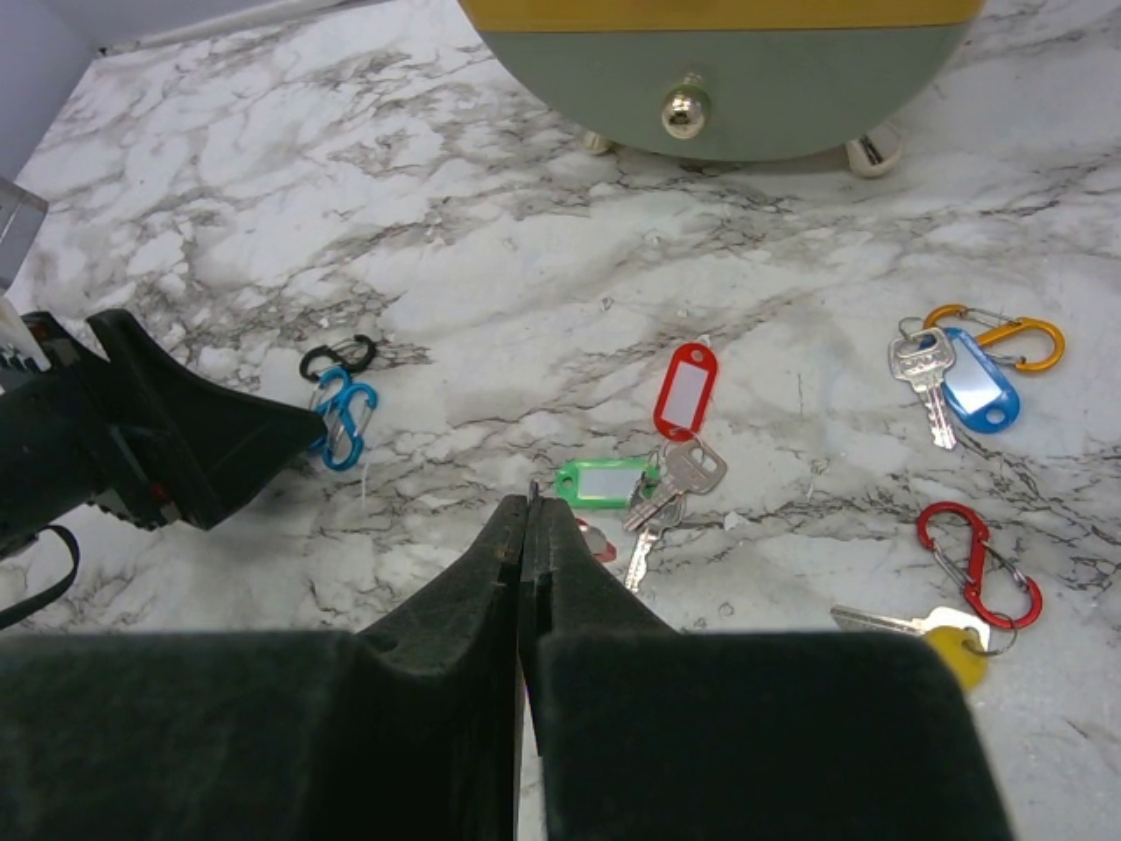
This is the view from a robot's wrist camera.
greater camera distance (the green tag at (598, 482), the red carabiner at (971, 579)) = green tag
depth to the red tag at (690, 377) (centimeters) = 32.0
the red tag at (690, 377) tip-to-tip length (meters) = 0.047
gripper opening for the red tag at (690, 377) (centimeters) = 2.1
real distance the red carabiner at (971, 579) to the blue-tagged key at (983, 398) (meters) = 0.072
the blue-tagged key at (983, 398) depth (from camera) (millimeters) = 272
